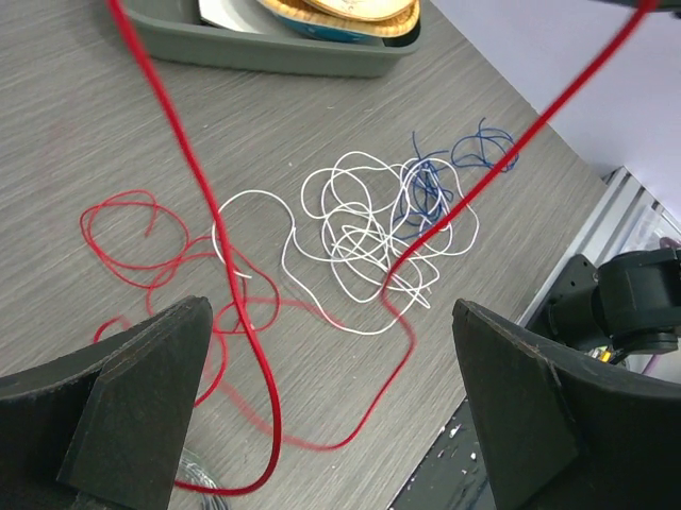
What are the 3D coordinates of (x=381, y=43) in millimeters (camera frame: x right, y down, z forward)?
(44, -235, 455)

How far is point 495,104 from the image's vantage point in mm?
578

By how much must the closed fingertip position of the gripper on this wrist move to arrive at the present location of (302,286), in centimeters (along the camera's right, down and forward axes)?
(-3.3, 0.9, 24.0)

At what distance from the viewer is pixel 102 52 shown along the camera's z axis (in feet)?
1.322

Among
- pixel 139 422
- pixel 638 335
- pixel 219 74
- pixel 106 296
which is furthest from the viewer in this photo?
pixel 219 74

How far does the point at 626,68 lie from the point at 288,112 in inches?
17.73

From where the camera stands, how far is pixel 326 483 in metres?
0.337

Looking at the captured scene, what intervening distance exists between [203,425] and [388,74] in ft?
1.468

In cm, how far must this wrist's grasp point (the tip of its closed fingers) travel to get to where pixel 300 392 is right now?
23.0

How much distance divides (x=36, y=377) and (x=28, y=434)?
0.061 ft

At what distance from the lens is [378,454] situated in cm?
35.9

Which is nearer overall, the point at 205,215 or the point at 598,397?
the point at 598,397

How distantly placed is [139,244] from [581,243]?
51.9 centimetres

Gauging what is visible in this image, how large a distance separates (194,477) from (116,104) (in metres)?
0.333

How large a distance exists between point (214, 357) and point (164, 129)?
22.2cm

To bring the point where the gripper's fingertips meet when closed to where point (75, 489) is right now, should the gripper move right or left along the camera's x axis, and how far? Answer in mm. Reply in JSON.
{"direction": "left", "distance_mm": 44}

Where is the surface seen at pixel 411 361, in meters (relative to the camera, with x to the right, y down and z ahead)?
(0.067, 0.100, 0.400)

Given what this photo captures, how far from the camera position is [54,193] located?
0.344 metres

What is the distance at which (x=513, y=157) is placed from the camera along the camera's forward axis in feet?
1.764

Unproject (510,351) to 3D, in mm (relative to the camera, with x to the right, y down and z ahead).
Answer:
(41, 23, 101)

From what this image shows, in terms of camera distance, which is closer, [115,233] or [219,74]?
[115,233]

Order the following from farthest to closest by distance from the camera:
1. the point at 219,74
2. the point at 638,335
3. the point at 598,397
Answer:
1. the point at 219,74
2. the point at 638,335
3. the point at 598,397

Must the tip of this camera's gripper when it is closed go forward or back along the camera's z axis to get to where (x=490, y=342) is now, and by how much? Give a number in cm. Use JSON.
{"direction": "back", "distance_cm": 3.5}

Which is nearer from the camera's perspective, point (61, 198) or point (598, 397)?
point (598, 397)

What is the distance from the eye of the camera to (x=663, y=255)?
0.350 meters

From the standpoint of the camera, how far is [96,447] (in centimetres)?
7.8

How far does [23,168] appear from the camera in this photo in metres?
0.343
